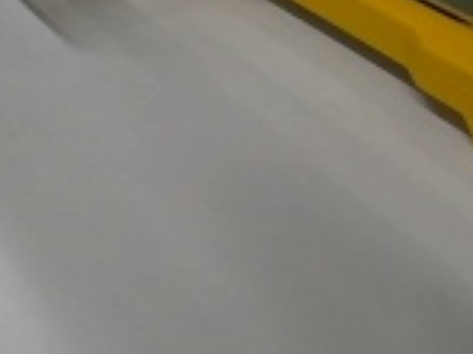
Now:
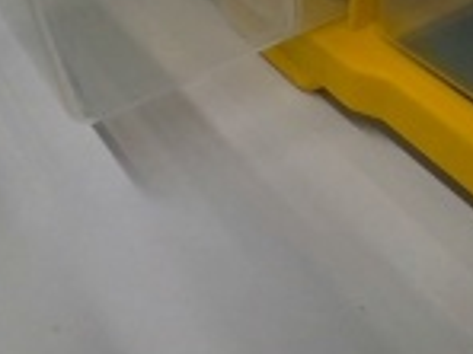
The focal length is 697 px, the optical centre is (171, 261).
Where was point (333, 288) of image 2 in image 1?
[220, 89]
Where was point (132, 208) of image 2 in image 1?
[67, 56]
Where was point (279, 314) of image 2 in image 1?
[181, 108]
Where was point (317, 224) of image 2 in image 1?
[208, 53]
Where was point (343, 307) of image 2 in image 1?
[227, 100]
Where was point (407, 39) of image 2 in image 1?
out of view
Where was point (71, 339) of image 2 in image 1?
[26, 138]
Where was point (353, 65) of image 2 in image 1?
out of view
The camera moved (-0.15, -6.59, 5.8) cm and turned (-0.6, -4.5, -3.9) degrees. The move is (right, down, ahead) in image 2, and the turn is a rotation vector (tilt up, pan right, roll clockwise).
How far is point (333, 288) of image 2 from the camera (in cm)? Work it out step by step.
Match in image 1: (220, 89)
Lens distortion: small
With the camera's turn undone = (220, 89) rotated by (0.6, 4.5, 3.9) degrees = (288, 85)
Shift in y = 85 − 288 = -203 px
Pixels from centre = 85 − 261 = -176 px
Depth = (focal length × move down − pixels from centre × move ahead) ÷ shift = (697 × (-6.59) − (-176) × 5.8) ÷ (-203) = (-4593.23 − (-1020.8)) ÷ (-203) = -3572.43 ÷ (-203) = 17.6 cm
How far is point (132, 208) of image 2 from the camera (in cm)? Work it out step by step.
Match in image 1: (67, 56)
Lens distortion: small
With the camera's turn undone = (67, 56) rotated by (0.6, 4.5, 3.9) degrees = (136, 45)
Shift in y = 45 − 208 = -163 px
Pixels from centre = 45 − 261 = -216 px
Depth = (focal length × move down − pixels from centre × move ahead) ÷ shift = (697 × (-6.59) − (-216) × 5.8) ÷ (-163) = (-4593.23 − (-1252.8)) ÷ (-163) = -3340.43 ÷ (-163) = 20.5 cm
